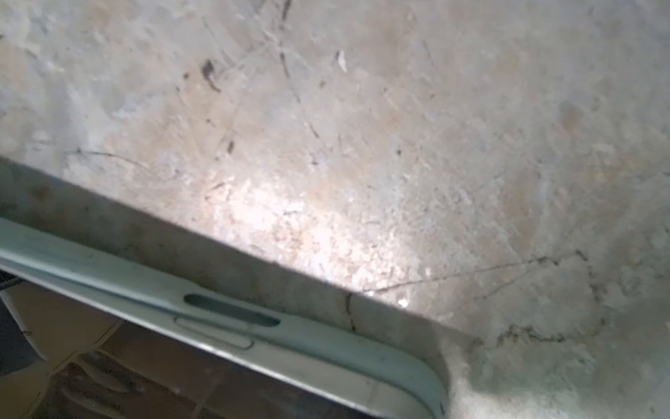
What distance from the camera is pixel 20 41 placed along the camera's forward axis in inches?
4.59

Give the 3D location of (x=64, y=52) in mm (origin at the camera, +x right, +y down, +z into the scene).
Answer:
(-56, -32, 113)

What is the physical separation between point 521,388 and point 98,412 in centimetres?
10.9

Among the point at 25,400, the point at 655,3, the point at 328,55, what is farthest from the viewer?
the point at 25,400

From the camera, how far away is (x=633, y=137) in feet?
0.250

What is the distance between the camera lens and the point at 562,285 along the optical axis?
0.294ft

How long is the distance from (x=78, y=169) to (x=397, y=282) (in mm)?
79

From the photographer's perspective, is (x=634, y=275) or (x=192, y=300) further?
(x=192, y=300)

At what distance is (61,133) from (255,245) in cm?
5.1

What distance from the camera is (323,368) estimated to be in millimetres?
102

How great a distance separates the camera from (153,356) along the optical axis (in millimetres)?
127

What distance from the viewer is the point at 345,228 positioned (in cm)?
10.3

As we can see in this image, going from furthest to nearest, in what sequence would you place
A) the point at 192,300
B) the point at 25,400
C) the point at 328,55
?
the point at 25,400
the point at 192,300
the point at 328,55

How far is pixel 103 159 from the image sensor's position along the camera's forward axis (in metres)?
0.120

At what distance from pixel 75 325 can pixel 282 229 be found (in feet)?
0.202

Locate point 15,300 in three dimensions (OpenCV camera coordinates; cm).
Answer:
(-7.7, 2.1, 13.5)

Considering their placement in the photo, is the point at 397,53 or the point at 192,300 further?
the point at 192,300

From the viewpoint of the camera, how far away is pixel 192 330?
10.8 centimetres

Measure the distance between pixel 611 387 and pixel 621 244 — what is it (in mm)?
31

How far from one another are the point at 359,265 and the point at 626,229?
0.055m

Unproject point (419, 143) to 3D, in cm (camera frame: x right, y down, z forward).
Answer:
(1.7, -1.2, 9.1)

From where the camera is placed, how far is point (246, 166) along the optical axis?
0.107m

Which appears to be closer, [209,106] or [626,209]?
[626,209]
